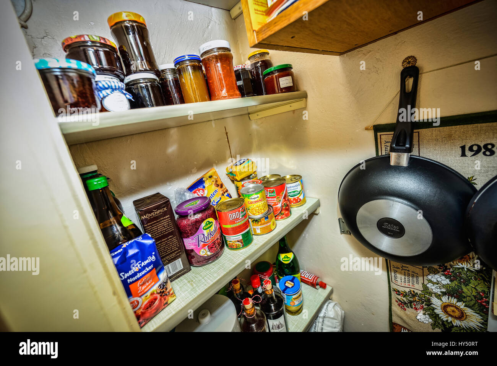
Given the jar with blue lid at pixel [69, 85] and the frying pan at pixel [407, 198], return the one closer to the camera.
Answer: jar with blue lid
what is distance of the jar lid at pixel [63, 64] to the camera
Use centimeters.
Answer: 34.9
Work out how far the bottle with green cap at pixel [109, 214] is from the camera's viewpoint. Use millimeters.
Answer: 472
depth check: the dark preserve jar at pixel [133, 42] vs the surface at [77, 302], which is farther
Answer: dark preserve jar at pixel [133, 42]
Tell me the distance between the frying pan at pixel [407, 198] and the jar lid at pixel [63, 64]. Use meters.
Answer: 0.654
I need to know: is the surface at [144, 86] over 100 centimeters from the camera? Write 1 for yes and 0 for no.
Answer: 0
